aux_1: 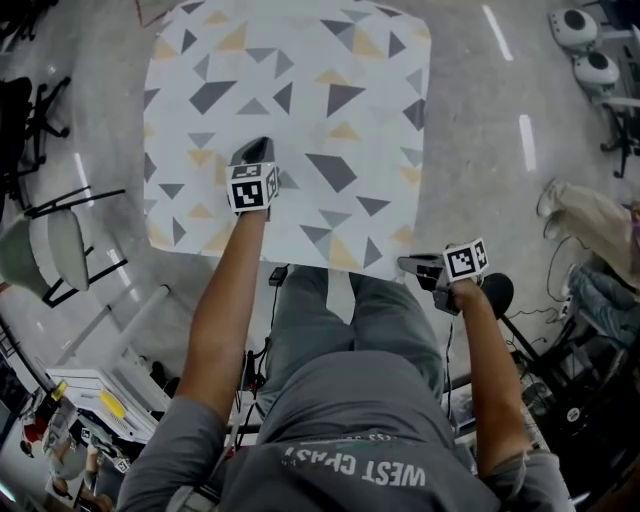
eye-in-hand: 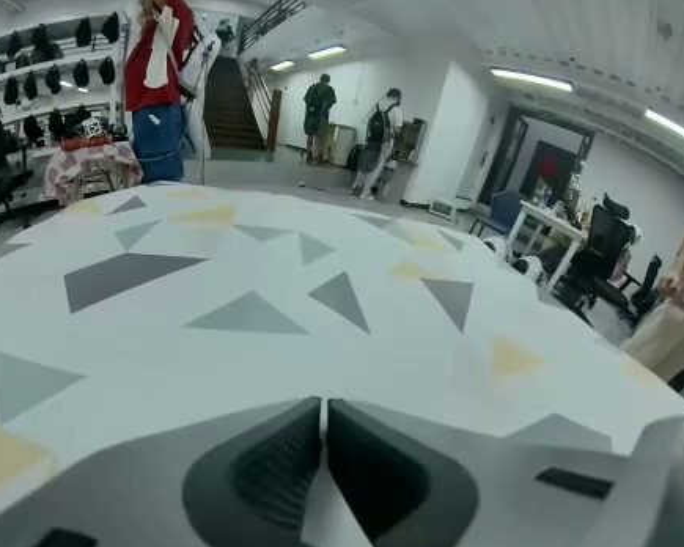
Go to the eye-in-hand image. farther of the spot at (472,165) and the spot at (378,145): the spot at (472,165)
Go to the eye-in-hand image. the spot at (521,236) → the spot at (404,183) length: 2.88 m
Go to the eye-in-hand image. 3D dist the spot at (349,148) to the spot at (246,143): 2.43 m
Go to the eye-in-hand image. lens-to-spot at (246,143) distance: 4.85 m
